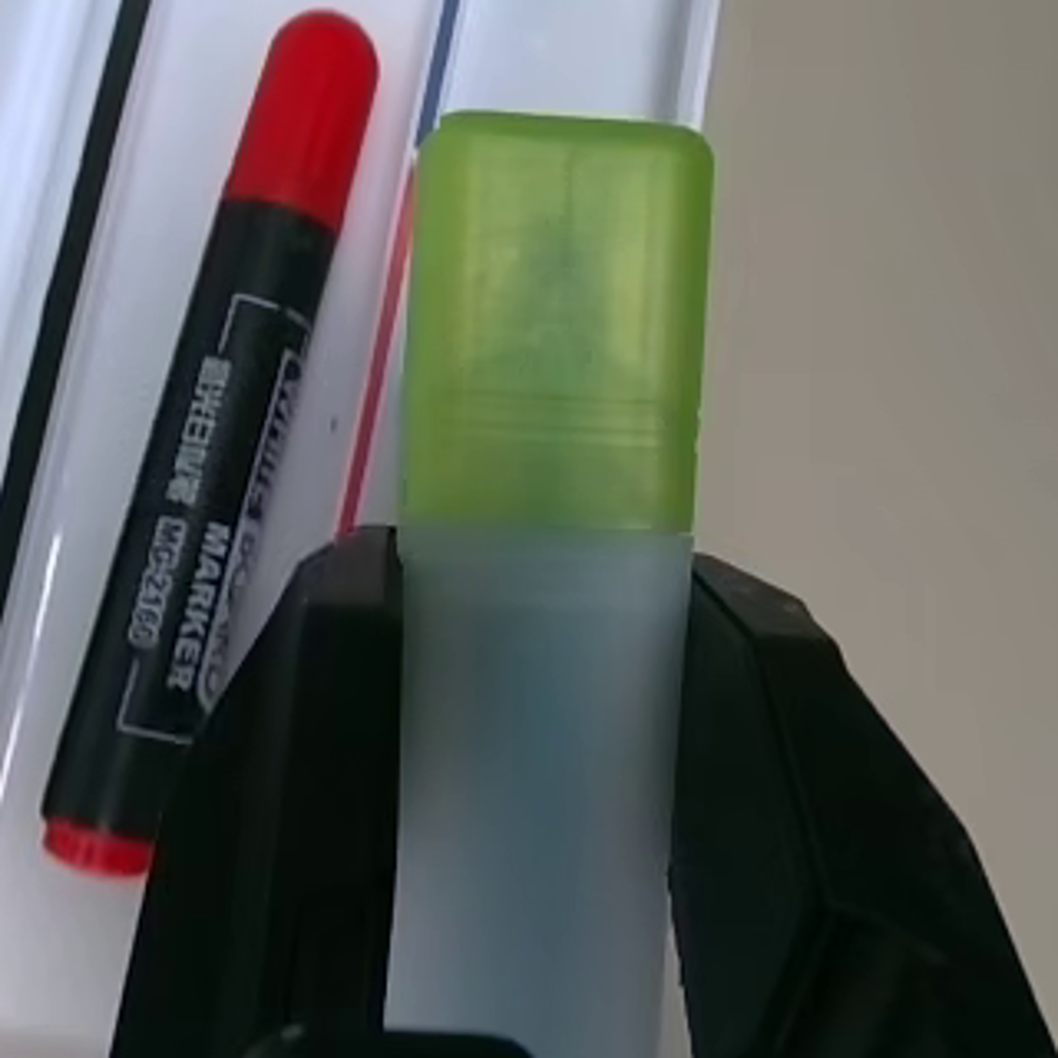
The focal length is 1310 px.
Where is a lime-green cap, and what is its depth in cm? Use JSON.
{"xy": [553, 365], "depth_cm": 10.8}
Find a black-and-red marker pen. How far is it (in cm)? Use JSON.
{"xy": [193, 524], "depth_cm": 17.3}
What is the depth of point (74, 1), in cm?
19.0
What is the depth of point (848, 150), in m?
0.187
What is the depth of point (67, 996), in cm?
17.4
